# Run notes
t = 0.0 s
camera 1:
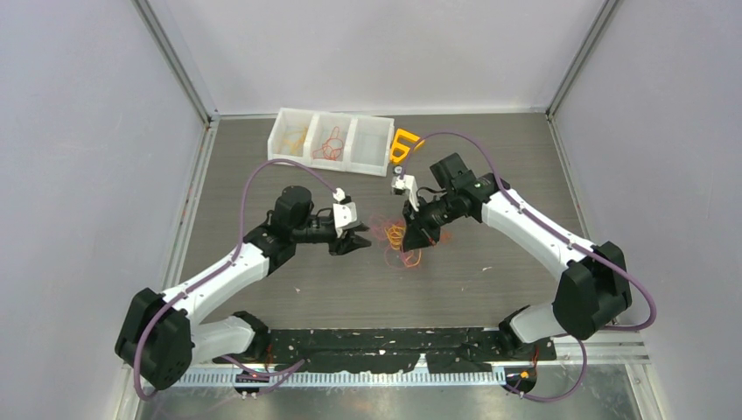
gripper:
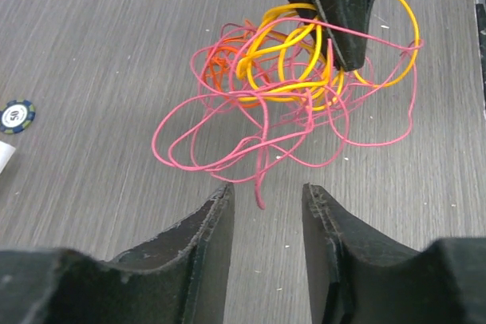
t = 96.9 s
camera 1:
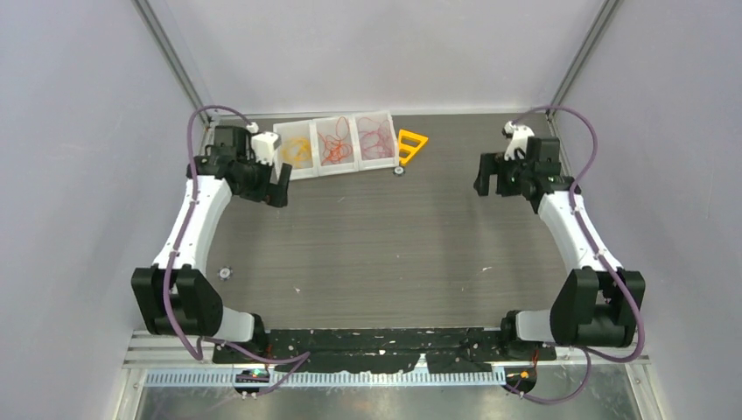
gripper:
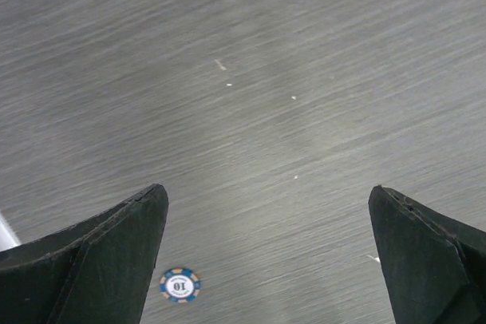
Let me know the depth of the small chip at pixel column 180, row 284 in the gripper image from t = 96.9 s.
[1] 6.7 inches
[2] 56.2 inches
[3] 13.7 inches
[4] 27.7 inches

[3]

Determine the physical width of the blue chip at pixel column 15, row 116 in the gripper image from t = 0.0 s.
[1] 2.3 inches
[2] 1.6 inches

[2]

